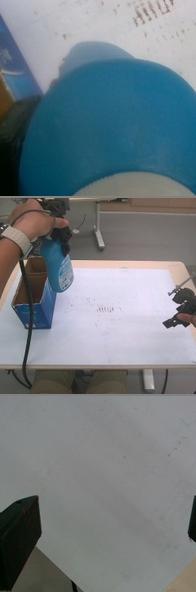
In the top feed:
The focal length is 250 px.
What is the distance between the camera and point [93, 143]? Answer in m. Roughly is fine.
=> It's 0.07 m away.
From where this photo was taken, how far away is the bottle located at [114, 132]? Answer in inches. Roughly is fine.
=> Roughly 3 in.
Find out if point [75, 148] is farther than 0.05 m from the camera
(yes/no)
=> yes
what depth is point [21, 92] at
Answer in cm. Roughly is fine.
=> About 29 cm from the camera.
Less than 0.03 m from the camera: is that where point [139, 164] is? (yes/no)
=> no
